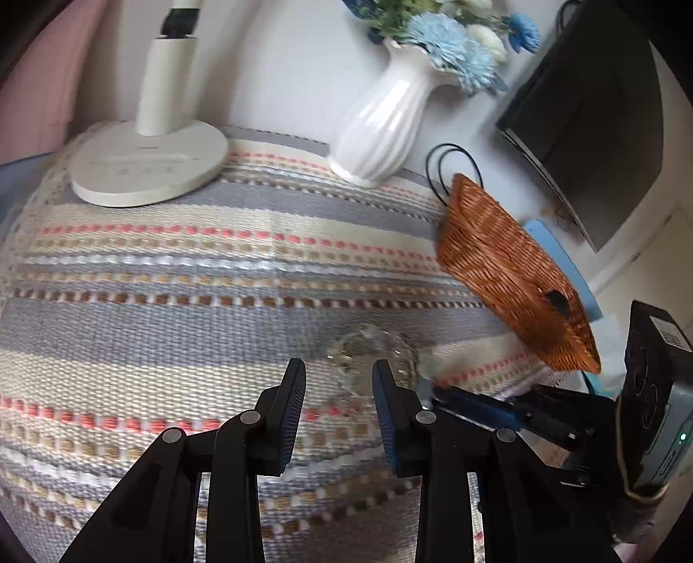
Which is farther out, pixel (516, 473) or pixel (355, 143)?
(A) pixel (516, 473)
(B) pixel (355, 143)
Answer: B
Is pixel (390, 360) out past 3 inches from the camera?
(A) Yes
(B) No
Answer: A
Pixel (394, 274) to pixel (359, 137), how far?
(A) 6 inches
(B) 3 inches
Answer: A
i need the depth for pixel (157, 137)
(A) 7 inches
(B) 13 inches
Answer: A
In this photo, does pixel (359, 137) lie less than 23 inches from the point the shot was taken from?
(A) No
(B) Yes
Answer: B
